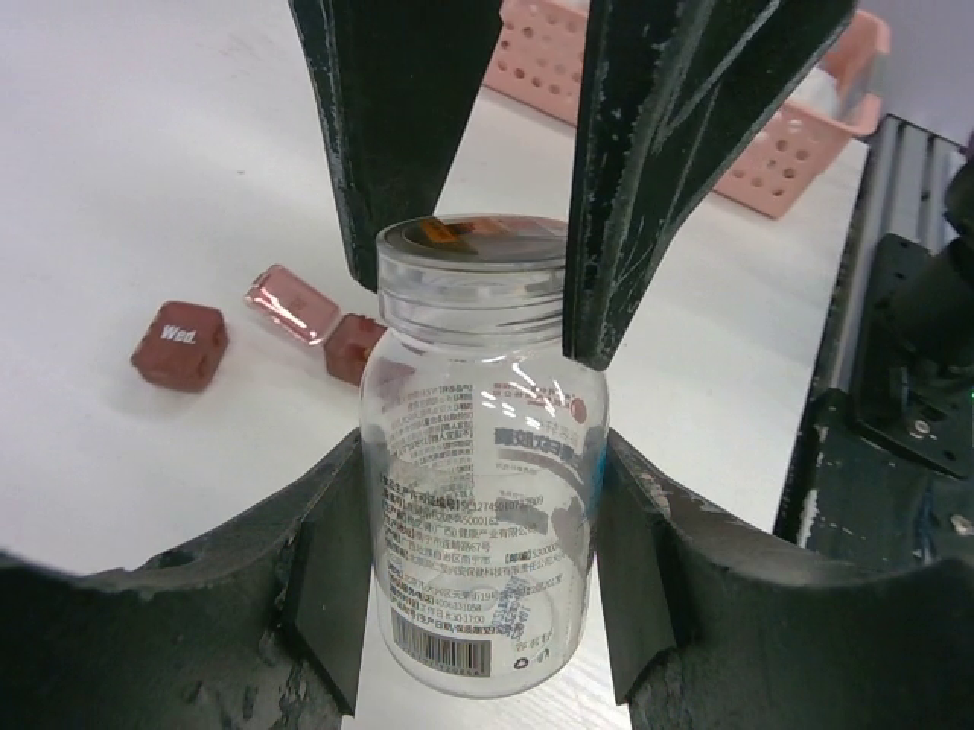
Input: So how far away from us is the pink basket at 536,64 in this picture, in cm?
Output: 43.3cm from the camera.
Input: Tell me the width of the vial at 484,426 in the real world. In cm, please.
Output: I'd put it at 4.5cm.
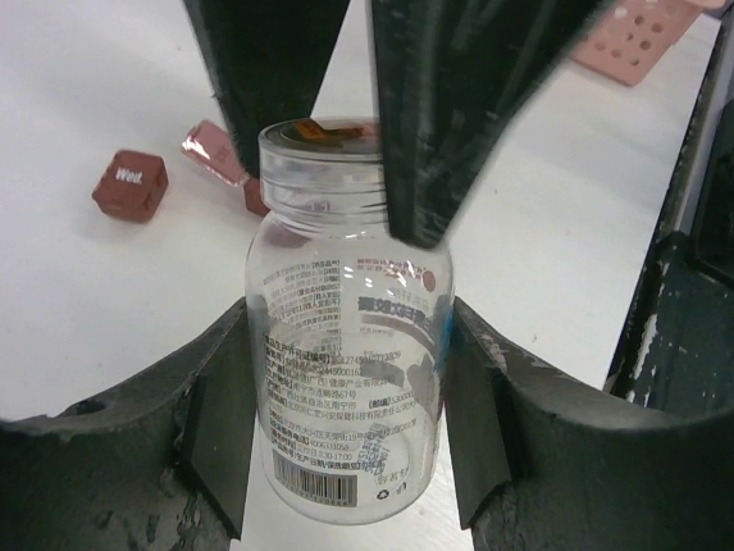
Input: So how far away from us is the vial in this picture, in cm?
Output: 9.8cm from the camera.
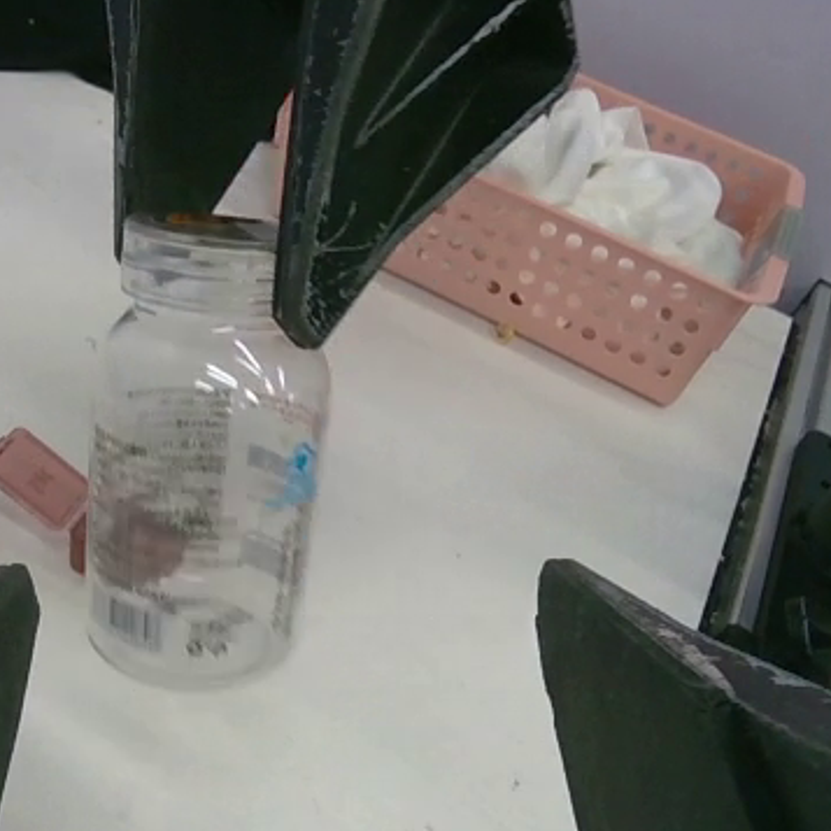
Input: So how far away from us is the vial at 208,424 in this picture, in cm?
Output: 16.8cm from the camera.
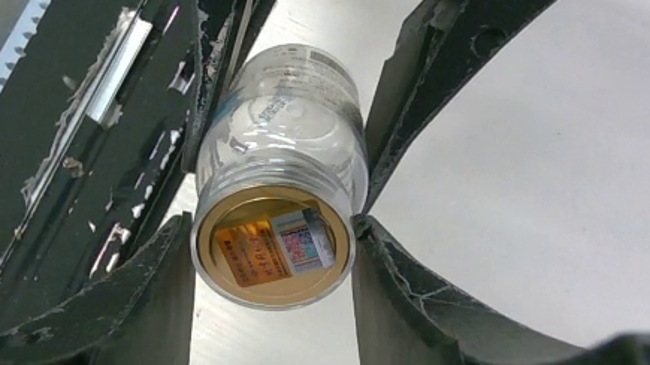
Input: So how far away from us is the vial in this picture, in cm?
Output: 14.2cm from the camera.
